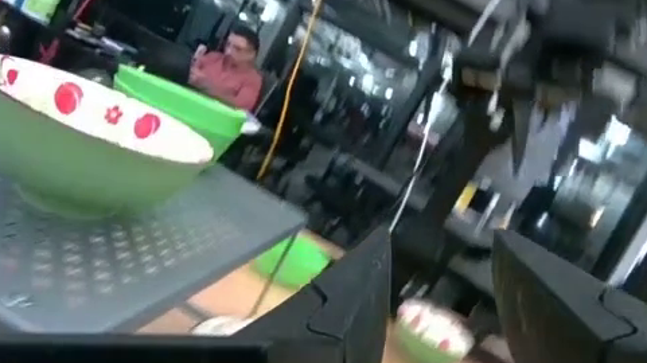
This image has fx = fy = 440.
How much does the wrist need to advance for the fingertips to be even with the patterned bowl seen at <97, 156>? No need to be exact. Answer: Approximately 9 cm.
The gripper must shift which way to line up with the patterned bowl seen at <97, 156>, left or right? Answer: I'm going with left.
